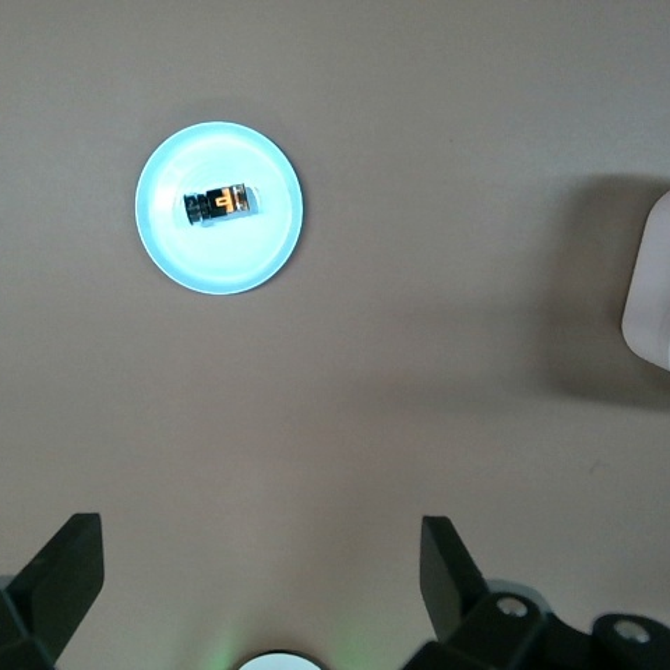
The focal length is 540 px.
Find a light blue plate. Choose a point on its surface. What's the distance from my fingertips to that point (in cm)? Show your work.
Where the fingertips would meet: at (262, 545), depth ≈ 16.4 cm
Light blue plate: at (225, 257), depth ≈ 61.5 cm
Forward = object depth − fingertip depth = 61.5 − 16.4 = 45.1 cm
Right of the fingertips ≈ -7.0 cm
Down from the fingertips ≈ -15.7 cm
Straight-line distance = √(forward² + right² + down²) = √(45.1² + (-7.0)² + (-15.7)²) = 48.3 cm
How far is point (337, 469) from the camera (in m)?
0.663
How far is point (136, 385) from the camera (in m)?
0.652
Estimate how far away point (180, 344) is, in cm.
64.0
